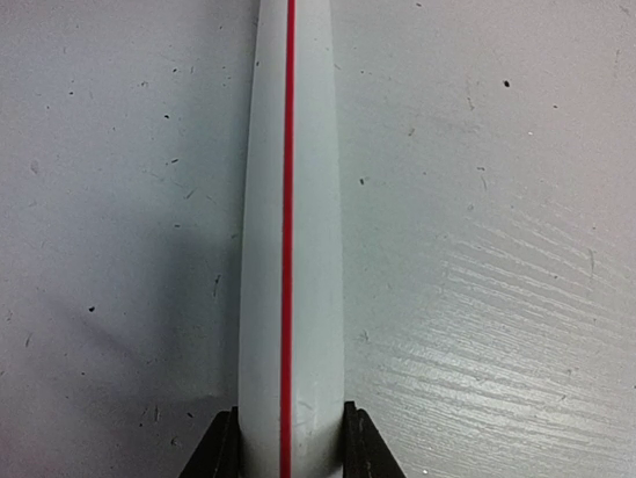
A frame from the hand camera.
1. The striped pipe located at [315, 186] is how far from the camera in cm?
10.6 cm
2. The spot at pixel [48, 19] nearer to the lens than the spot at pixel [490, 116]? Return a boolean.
false
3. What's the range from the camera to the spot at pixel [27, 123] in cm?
13.1 cm
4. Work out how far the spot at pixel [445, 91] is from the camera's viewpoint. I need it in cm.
12.4 cm
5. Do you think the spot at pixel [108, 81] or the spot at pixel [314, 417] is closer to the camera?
the spot at pixel [314, 417]
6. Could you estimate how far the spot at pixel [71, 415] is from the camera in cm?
9.9 cm
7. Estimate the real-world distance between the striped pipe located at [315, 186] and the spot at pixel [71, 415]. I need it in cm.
10.4 cm
